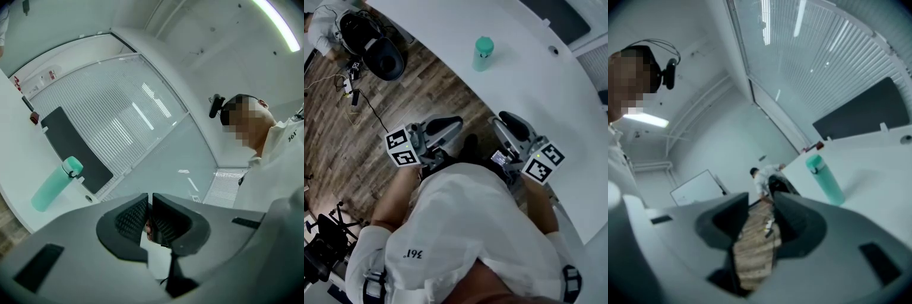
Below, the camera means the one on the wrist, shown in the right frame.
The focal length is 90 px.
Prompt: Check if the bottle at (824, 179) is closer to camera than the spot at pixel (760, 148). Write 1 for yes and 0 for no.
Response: 1

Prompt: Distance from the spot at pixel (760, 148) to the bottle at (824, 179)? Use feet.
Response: about 7.1 ft

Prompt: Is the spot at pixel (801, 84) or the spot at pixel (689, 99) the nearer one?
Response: the spot at pixel (801, 84)

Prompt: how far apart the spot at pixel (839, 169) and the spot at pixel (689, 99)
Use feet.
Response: about 11.7 ft

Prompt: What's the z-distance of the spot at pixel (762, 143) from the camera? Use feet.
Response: about 7.9 ft

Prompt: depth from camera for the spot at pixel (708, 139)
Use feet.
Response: about 8.9 ft

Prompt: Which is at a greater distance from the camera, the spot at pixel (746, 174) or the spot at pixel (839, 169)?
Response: the spot at pixel (746, 174)

